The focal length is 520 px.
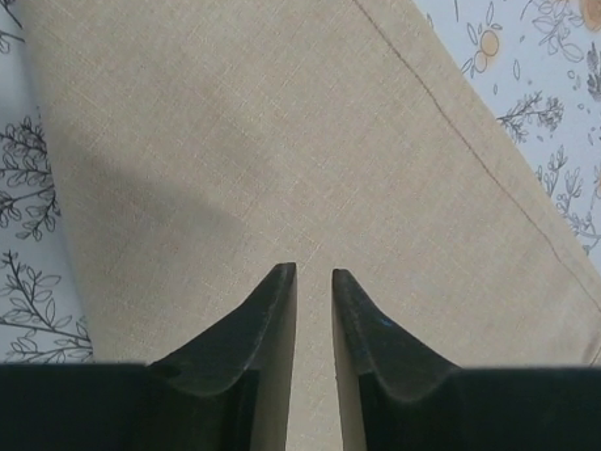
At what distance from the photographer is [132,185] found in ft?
0.537

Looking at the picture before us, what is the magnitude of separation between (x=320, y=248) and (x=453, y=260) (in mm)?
82

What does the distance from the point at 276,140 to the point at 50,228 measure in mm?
80

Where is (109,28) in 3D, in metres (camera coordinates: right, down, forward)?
(-0.056, -0.058, 0.151)

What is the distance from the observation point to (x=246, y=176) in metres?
0.185

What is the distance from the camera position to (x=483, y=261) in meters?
0.266

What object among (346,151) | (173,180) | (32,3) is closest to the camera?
(32,3)

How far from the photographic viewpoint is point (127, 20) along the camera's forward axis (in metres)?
0.153

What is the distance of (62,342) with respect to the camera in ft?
0.543

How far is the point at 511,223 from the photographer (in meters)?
0.270

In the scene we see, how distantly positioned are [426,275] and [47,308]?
162 mm

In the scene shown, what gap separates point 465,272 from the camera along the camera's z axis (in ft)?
0.852

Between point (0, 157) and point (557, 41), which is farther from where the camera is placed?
point (557, 41)

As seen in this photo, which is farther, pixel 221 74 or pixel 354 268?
pixel 354 268

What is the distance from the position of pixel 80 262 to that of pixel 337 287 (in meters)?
0.082

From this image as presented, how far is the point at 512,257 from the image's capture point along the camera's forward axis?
278 millimetres

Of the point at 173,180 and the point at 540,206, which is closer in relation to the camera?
the point at 173,180

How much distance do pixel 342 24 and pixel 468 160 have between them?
94 millimetres

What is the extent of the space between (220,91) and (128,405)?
15.2cm

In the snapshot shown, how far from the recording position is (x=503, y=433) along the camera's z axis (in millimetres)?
31

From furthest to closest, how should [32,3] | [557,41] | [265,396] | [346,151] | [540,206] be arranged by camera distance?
[540,206] → [557,41] → [346,151] → [32,3] → [265,396]

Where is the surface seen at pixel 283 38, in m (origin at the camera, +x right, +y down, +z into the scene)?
(-0.006, -0.066, 0.180)

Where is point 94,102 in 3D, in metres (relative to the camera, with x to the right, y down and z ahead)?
(-0.061, -0.036, 0.153)
